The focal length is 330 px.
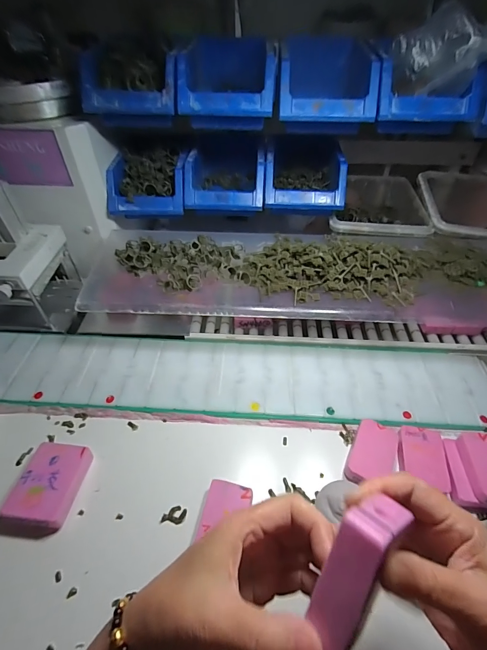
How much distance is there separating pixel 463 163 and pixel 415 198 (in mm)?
132

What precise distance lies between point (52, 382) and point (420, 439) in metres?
0.477

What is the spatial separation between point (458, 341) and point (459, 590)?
42.4 cm

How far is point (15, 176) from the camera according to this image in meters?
0.496

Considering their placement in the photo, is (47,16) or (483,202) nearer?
(47,16)

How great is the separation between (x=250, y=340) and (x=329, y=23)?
66.3cm

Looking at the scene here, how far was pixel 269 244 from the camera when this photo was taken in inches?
19.86

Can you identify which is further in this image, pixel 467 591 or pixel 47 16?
pixel 47 16

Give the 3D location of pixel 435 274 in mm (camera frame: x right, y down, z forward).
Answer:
(269, -70, 466)

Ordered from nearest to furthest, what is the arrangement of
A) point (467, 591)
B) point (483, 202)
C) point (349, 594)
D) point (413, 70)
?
point (349, 594) < point (467, 591) < point (413, 70) < point (483, 202)

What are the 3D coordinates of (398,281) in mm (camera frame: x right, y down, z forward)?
(203, -57, 436)

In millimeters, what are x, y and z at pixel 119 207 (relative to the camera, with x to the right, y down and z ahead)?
(-200, -190, 535)

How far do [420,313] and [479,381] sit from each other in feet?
0.396

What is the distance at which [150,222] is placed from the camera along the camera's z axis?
0.721 metres

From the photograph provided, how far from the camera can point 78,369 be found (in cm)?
46.8

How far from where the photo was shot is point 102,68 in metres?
0.449

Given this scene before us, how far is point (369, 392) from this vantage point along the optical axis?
1.450 feet

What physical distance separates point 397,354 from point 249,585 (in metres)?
0.368

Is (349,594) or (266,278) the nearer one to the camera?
(349,594)

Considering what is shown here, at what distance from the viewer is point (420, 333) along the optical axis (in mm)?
522

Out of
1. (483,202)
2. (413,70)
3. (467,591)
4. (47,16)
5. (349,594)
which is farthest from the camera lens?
(483,202)

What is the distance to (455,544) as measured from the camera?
195 mm

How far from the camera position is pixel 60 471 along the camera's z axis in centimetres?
35.9
